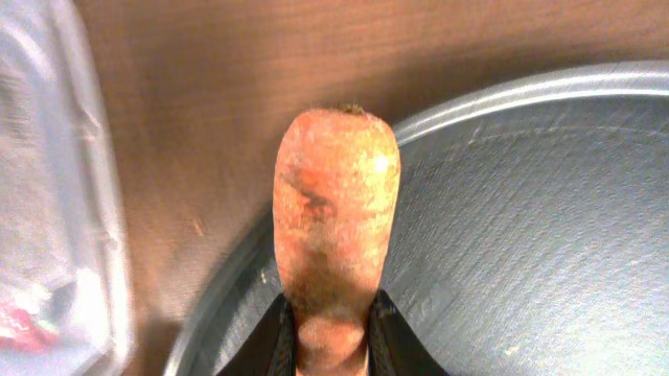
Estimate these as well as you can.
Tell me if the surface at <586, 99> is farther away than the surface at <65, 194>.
No.

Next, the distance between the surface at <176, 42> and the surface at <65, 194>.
0.095 m.

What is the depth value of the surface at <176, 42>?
0.157 m.

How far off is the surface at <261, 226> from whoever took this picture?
0.160 m.

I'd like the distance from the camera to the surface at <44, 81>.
0.162 m.

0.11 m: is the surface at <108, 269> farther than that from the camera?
Yes.

